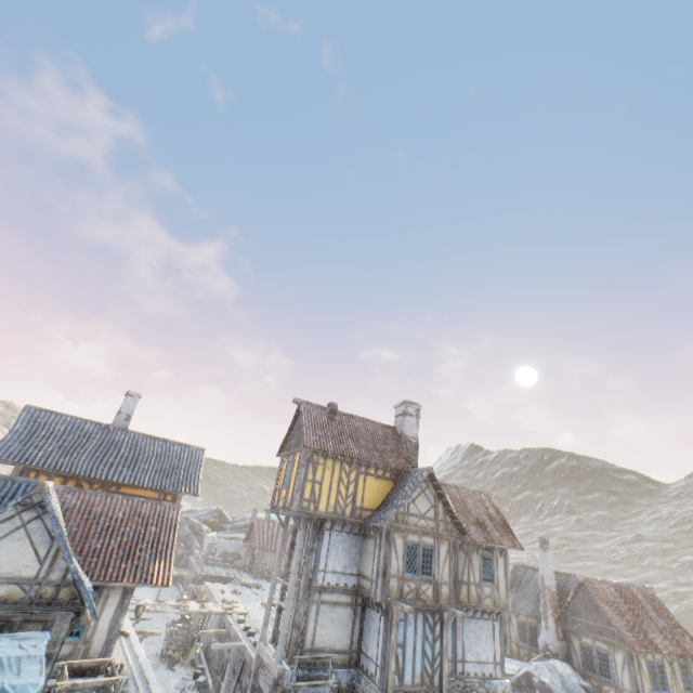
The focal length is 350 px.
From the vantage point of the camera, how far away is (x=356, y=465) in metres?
18.9

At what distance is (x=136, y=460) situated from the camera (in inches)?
814

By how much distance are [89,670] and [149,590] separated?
35.8m

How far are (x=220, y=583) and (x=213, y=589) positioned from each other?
13.0 ft

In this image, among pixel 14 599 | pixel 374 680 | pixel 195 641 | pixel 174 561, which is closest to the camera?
pixel 14 599

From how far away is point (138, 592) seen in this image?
39.4 m

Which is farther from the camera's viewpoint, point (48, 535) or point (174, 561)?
point (174, 561)

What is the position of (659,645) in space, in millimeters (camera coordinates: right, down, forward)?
(18362, 17538, 20297)

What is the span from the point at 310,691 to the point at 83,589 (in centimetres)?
1004

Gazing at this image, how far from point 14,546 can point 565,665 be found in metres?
28.2

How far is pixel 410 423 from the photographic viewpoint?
75.5 ft

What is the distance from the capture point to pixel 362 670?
15.7 meters

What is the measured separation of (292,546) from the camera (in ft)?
63.2

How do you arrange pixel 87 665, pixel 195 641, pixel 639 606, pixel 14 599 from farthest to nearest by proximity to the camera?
pixel 195 641 → pixel 639 606 → pixel 87 665 → pixel 14 599

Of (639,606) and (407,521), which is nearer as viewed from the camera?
(407,521)

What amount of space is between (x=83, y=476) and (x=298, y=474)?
1129cm

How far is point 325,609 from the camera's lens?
16.3 m

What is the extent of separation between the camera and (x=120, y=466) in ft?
65.1

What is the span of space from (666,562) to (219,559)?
249ft

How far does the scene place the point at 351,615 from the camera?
54.7 ft

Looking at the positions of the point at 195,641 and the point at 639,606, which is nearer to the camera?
the point at 639,606

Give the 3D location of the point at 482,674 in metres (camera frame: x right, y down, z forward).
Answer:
(6.80, 16.38, 17.33)

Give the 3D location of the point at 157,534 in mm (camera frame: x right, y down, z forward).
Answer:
(-8768, 8717, 16078)
